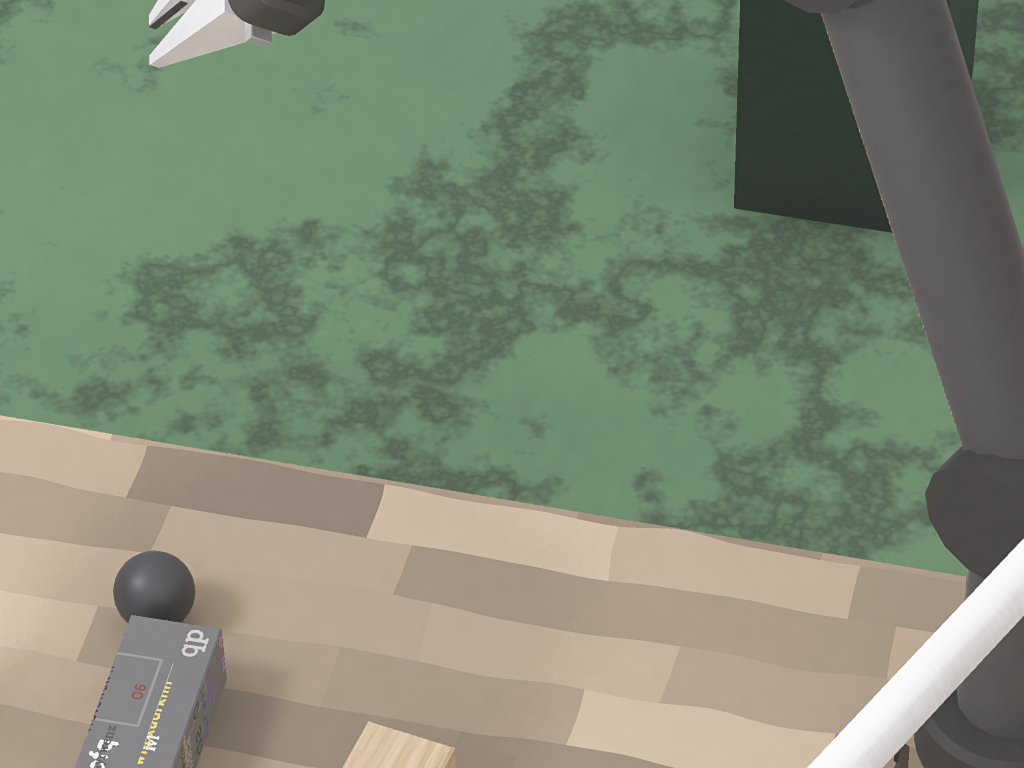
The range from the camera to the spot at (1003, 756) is 1.97 m.
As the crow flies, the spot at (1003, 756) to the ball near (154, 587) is 0.41 m.
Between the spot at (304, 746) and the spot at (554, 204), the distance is 1.39 m.
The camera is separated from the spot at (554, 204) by 3.37 m.
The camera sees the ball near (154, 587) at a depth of 2.05 m.
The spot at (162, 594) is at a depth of 2.05 m.
